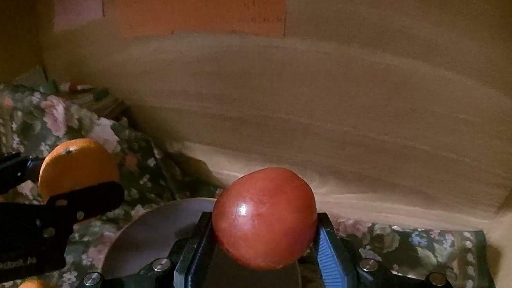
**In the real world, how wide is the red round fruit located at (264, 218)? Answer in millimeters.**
About 45 millimeters.

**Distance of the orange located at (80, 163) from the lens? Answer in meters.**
About 0.120 meters.

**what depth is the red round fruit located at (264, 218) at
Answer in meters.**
About 0.094 meters.

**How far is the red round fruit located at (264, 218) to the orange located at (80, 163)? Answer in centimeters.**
About 12.0 centimeters.

